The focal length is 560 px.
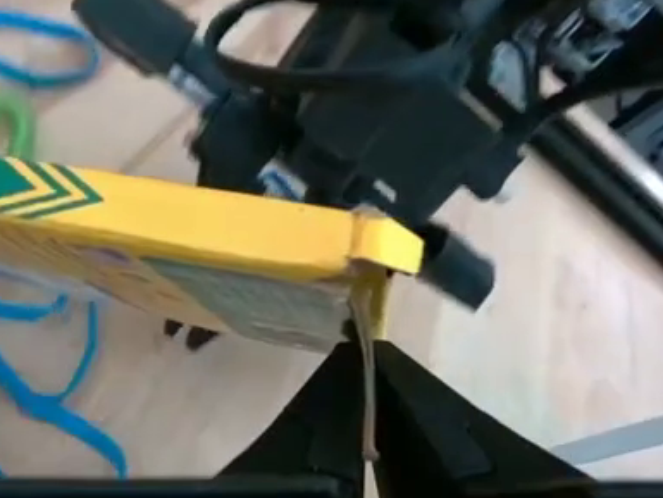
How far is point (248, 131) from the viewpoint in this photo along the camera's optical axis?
187 millimetres

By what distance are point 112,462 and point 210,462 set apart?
39mm

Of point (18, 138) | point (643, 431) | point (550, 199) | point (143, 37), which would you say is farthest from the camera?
point (550, 199)

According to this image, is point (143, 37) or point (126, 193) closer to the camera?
point (126, 193)

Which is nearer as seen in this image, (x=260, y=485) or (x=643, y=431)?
(x=260, y=485)

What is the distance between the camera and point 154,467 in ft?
0.678

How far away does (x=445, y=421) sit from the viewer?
2.80 inches

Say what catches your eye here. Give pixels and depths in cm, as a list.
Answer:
- crayon box [99, 230]: 7.7 cm

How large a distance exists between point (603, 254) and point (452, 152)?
41.4cm

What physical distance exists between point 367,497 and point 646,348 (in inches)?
12.96

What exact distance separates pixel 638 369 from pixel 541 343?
11.6 centimetres

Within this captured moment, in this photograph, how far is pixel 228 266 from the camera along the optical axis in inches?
3.00

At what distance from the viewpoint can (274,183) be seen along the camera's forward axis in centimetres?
19.5

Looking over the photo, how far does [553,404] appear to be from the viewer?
36.5cm

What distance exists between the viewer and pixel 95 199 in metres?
0.078

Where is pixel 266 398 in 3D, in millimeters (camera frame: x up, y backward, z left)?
(-68, -249, 30)

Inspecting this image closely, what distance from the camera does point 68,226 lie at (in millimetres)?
77

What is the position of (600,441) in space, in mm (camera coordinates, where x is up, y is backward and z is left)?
(-103, -297, -142)
